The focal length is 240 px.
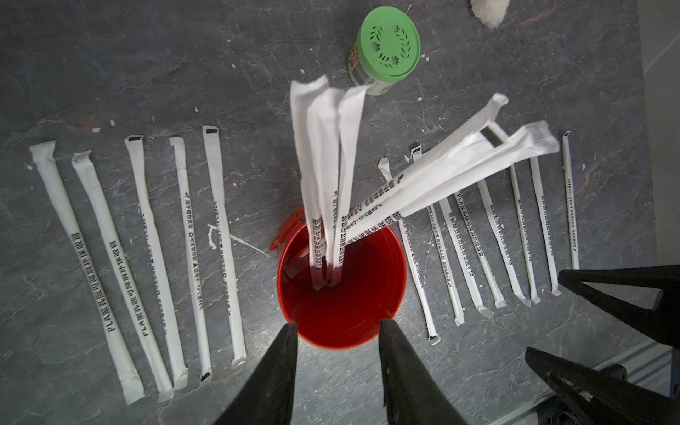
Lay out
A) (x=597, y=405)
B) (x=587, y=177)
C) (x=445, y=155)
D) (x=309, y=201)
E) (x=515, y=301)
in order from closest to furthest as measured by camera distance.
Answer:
(x=445, y=155)
(x=309, y=201)
(x=597, y=405)
(x=515, y=301)
(x=587, y=177)

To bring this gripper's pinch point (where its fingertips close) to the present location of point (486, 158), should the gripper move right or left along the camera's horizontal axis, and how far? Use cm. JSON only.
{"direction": "right", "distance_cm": 6.5}

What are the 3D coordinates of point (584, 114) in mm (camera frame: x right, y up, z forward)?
(406, 137, 393)

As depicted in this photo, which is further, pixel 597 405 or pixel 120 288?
pixel 120 288

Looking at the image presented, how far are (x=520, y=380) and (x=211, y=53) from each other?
0.576 meters

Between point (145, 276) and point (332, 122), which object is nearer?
point (332, 122)

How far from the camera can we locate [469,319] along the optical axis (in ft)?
1.090

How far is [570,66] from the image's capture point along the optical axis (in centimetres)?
38.4

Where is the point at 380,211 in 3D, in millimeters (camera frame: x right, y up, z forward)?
(26, -5, 147)

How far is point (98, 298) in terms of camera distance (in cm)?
21.7

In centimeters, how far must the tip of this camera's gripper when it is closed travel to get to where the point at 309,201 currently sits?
6.5

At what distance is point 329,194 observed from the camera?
0.121 metres

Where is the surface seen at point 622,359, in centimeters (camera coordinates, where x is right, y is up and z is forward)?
(50.2, -26.0, 42.2)

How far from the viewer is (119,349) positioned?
0.724 ft

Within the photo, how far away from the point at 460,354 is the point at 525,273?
152 millimetres

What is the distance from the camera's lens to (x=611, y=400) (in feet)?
0.452

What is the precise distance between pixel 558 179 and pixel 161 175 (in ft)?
1.775

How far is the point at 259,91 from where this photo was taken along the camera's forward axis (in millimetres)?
258

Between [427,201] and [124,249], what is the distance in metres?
0.274

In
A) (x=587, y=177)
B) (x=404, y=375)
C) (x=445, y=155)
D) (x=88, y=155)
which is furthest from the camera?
(x=587, y=177)

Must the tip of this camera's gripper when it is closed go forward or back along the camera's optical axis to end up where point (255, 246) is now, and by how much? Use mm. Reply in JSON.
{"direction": "forward", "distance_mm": 162}

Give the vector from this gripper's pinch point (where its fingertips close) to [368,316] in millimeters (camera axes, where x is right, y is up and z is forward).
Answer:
(23, -32, 90)

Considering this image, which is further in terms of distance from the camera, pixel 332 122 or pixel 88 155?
pixel 88 155

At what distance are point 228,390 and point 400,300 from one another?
214 mm

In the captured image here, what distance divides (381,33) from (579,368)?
299 mm

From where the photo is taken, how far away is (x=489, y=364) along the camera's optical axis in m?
0.343

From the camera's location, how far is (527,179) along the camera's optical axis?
0.360 meters
